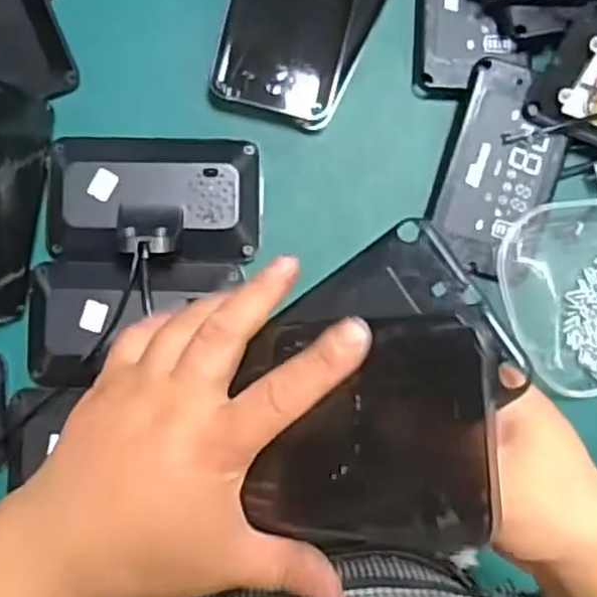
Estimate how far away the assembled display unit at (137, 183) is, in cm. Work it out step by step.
Endpoints: (46, 200), (261, 205)
Physical size ≈ 15.6 cm
Size in the image = √((261 − 46)² + (205 − 200)²) = 215 px
Focal length ≈ 720 px
Depth = focal length × physical size / size in the image = 720 × 15.6 / 215 = 52.2 cm
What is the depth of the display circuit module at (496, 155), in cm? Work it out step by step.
Endpoints: (529, 69), (463, 266)
Physical size ≈ 15.5 cm
Size in the image = √((529 − 463)² + (266 − 69)²) = 208 px
Depth = focal length × physical size / size in the image = 720 × 15.5 / 208 = 53.7 cm
